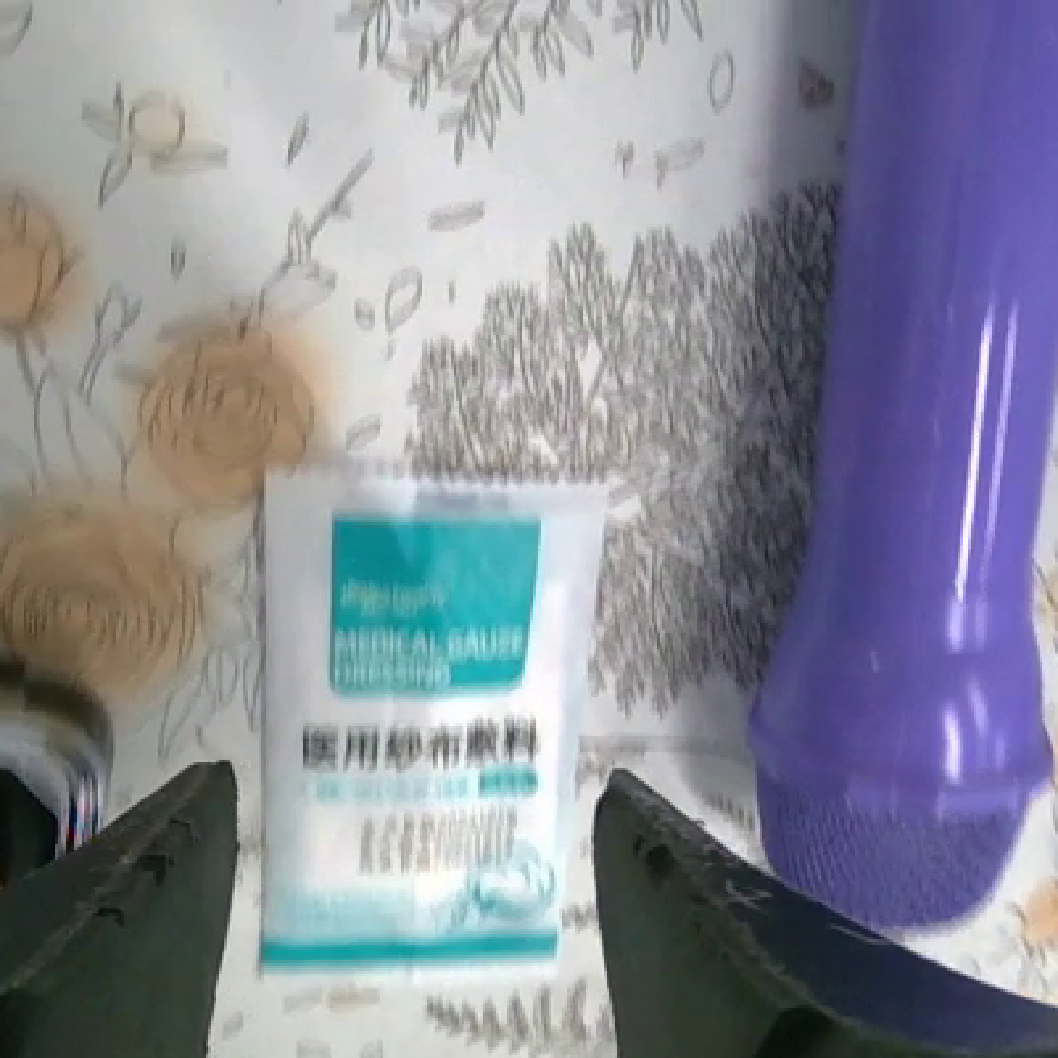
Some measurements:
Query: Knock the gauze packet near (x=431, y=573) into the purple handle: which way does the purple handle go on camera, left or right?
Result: Right
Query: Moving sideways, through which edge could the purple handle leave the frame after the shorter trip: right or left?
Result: Right
